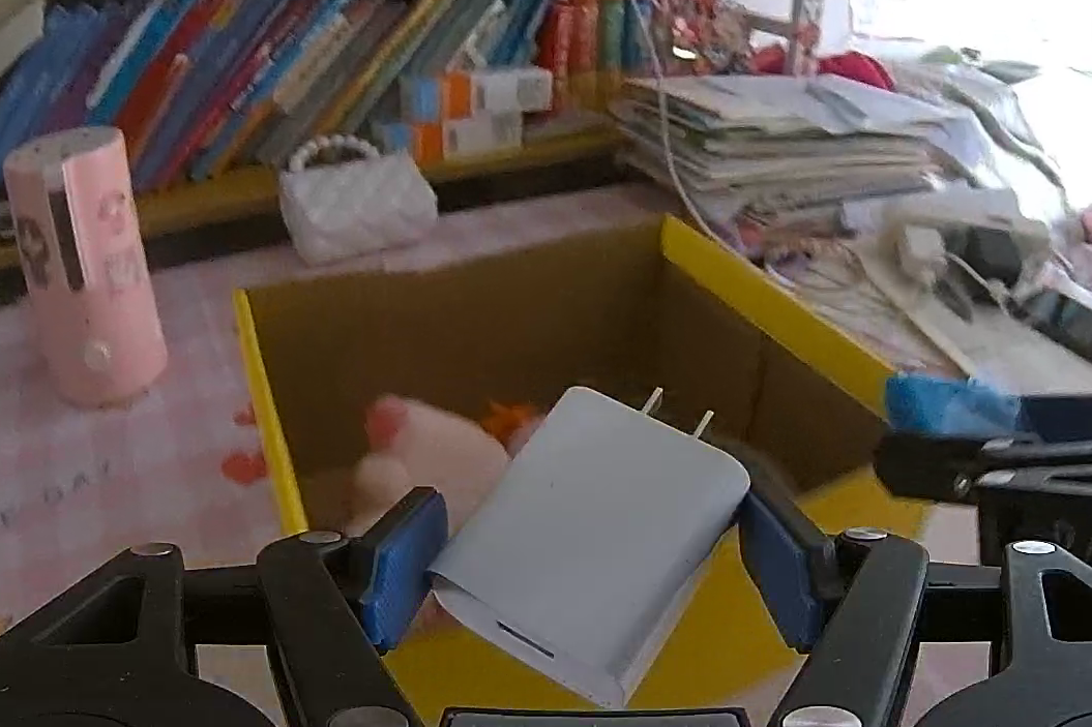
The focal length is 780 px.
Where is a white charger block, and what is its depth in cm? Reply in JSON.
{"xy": [574, 568], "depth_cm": 12.4}
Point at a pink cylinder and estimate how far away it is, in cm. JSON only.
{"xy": [68, 180], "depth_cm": 35.1}
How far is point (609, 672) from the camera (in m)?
0.113
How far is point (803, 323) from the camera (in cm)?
34.0
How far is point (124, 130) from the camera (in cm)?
58.6
